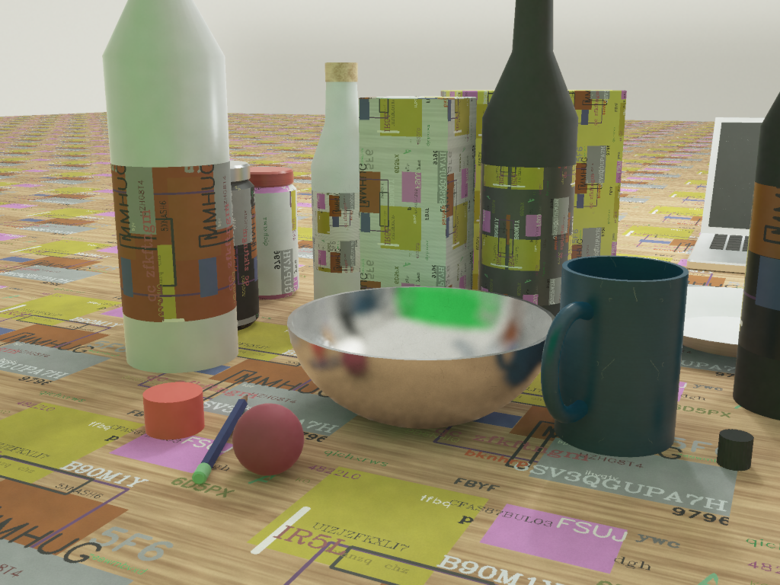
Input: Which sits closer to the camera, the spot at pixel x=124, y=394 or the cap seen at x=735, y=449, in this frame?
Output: cap seen at x=735, y=449
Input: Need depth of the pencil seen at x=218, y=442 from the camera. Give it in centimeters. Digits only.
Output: 49.7
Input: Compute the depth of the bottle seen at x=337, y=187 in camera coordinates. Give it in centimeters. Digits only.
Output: 77.3
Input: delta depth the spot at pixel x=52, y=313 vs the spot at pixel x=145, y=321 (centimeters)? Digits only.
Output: 17.3
